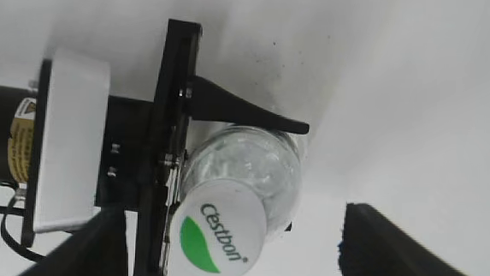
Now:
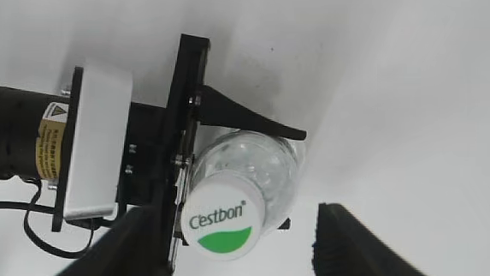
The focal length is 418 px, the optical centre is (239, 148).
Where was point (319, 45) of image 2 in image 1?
[321, 29]
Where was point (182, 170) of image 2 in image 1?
[173, 170]
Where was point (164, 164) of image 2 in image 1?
[152, 164]
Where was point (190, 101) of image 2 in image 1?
[180, 94]
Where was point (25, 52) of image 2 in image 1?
[0, 43]
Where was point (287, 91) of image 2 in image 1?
[287, 81]
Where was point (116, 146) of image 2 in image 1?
[93, 148]
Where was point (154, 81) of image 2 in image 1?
[141, 72]
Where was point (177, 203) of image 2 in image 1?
[168, 205]
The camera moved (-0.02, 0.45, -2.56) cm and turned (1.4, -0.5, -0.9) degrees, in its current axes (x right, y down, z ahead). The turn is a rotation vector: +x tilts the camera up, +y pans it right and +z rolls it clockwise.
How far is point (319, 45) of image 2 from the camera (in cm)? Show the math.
In image 1: (321, 29)
Lens distortion: small
Without the rotation = (321, 29) rotated by (-1.4, 0.5, 0.9) degrees = (326, 41)
Shift in x = 326 - 319 = 7 px, too small to triangulate
Depth ≈ 31.5 cm
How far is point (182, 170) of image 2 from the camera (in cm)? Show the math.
In image 1: (173, 170)
Lens distortion: small
Without the rotation = (173, 170) rotated by (-1.4, 0.5, 0.9) degrees = (176, 179)
Shift in y = 179 - 170 = 9 px, too small to triangulate
Depth ≈ 26.1 cm
